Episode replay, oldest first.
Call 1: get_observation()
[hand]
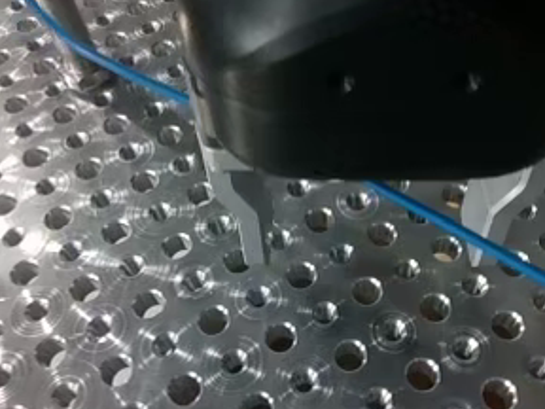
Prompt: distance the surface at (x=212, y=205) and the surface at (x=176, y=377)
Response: About 5.6 cm.

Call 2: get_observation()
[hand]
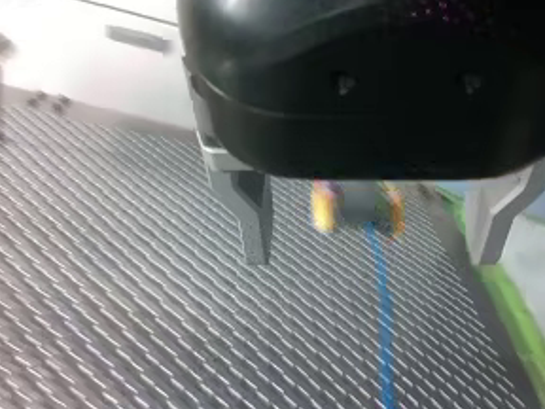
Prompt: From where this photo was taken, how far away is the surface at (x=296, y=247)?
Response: Around 60.2 cm.

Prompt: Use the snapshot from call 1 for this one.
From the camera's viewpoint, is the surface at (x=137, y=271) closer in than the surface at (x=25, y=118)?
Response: yes

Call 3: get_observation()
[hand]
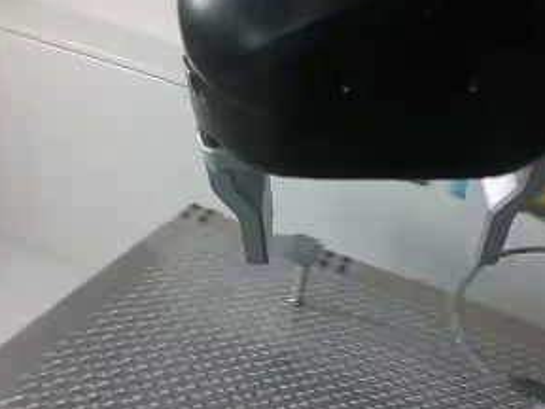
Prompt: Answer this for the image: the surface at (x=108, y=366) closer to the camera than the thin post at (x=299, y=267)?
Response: yes

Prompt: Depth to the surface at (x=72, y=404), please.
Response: I'd estimate 59.7 cm.

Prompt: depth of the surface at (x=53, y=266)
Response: The surface at (x=53, y=266) sits about 187.2 cm away.

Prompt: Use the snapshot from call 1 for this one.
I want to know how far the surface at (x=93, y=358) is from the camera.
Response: The camera is 16.3 cm from the surface at (x=93, y=358).

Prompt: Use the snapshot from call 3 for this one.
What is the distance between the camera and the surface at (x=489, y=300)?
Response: The camera is 128.0 cm from the surface at (x=489, y=300).

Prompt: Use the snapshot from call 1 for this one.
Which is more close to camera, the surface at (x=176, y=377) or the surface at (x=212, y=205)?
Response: The surface at (x=176, y=377) is nearer the lens.

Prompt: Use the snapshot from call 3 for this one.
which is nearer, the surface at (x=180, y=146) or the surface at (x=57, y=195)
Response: The surface at (x=180, y=146) is closest.

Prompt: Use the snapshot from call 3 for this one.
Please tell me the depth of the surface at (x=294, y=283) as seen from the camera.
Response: About 83.7 cm from the camera.

